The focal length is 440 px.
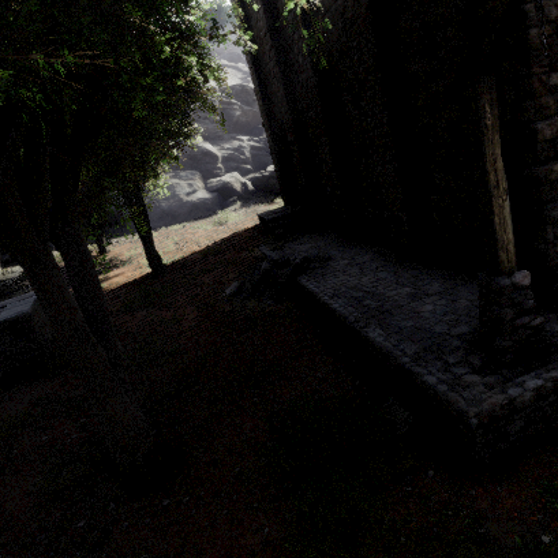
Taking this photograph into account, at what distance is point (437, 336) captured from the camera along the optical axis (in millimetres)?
7322

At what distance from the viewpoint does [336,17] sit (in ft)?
42.2

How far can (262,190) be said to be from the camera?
32624 mm

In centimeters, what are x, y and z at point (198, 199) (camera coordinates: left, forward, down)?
(539, 3117, -549)

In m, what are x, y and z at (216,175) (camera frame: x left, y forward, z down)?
(4.61, 34.26, -7.96)

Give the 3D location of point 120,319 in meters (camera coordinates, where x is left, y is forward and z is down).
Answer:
(4.81, 14.34, 1.27)

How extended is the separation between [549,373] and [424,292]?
13.7 ft

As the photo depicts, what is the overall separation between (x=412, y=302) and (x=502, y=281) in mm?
3393

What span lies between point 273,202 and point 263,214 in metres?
6.92

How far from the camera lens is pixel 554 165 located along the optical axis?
6.41m

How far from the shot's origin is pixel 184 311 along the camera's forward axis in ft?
45.4

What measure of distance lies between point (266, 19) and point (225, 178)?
14894 millimetres

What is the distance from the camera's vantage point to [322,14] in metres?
13.7

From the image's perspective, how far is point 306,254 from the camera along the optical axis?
14882 millimetres

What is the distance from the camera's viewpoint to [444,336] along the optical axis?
725 cm

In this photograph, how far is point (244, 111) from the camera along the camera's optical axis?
126ft
